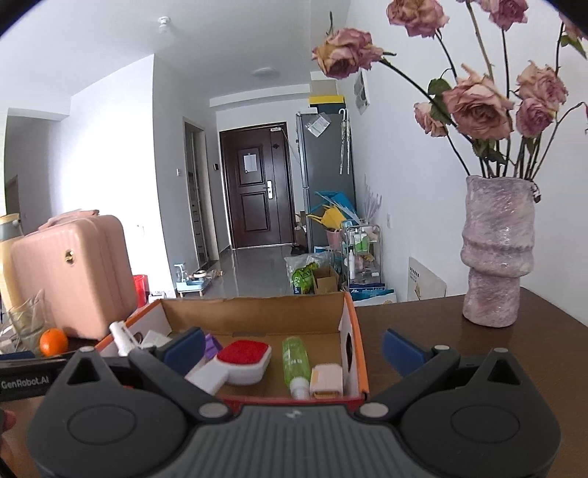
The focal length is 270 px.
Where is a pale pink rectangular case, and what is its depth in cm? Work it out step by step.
Location: (326, 378)
Opposite edges: (310, 380), (343, 380)
Span in pixels = 343 - 310 = 33 px
Physical span ~ 3.3 cm
Distance = focal length * physical span / span in pixels = 270 * 3.3 / 33 = 27.0 cm
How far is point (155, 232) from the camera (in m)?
2.53
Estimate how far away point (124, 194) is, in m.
2.41
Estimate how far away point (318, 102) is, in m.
2.71
